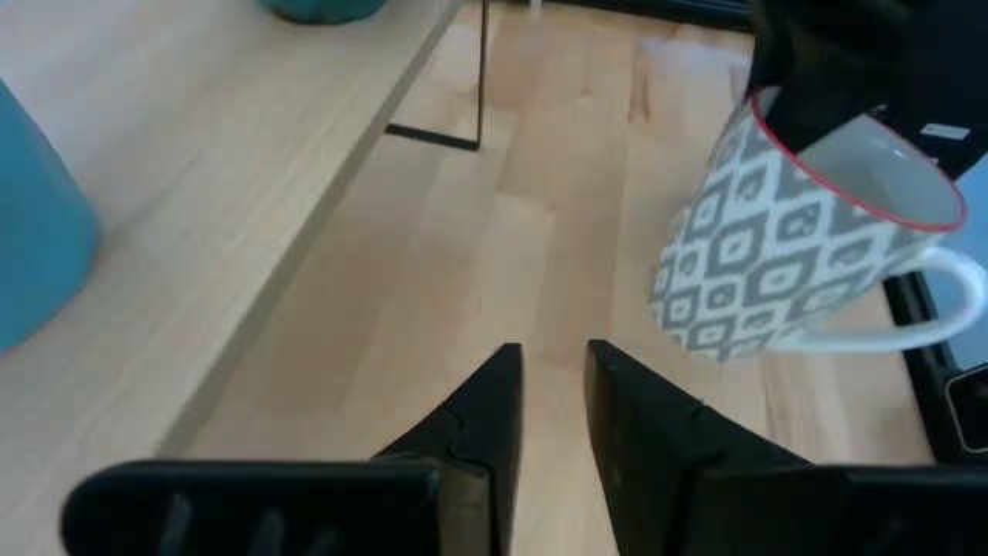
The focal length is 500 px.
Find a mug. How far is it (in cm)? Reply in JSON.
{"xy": [808, 224], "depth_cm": 17.2}
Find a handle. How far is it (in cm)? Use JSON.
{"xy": [911, 337], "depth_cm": 19.1}
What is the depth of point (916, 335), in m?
0.19
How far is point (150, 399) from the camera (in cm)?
12.3
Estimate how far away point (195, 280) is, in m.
0.14
